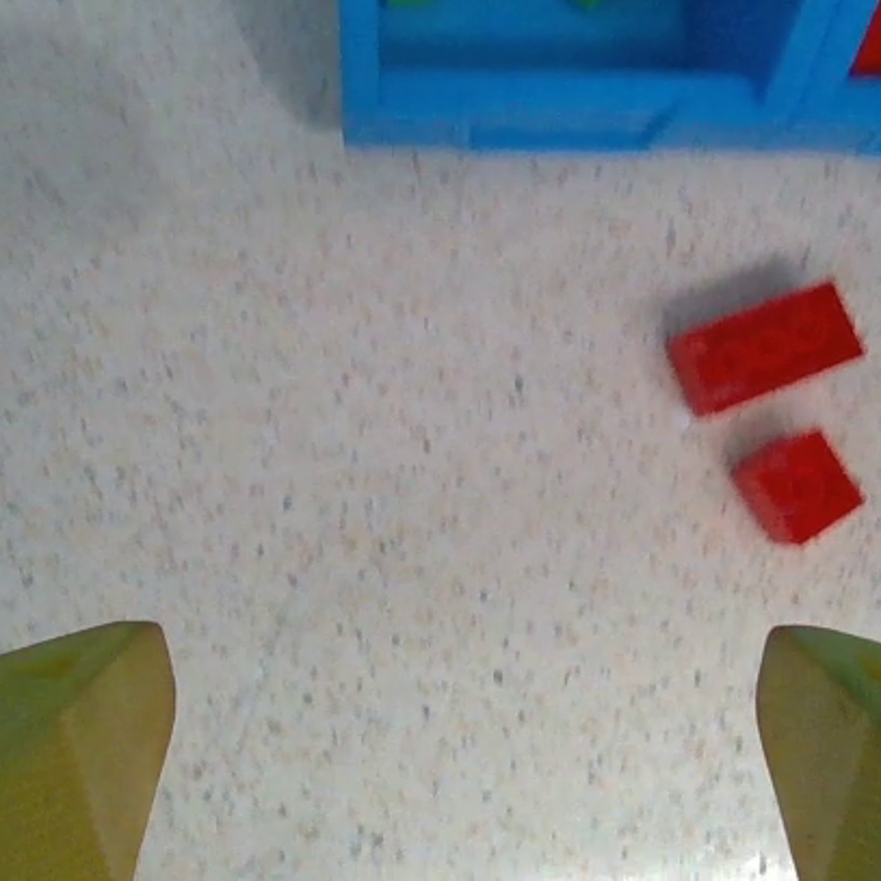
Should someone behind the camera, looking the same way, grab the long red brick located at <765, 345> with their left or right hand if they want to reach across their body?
left
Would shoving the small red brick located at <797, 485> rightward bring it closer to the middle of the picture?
no
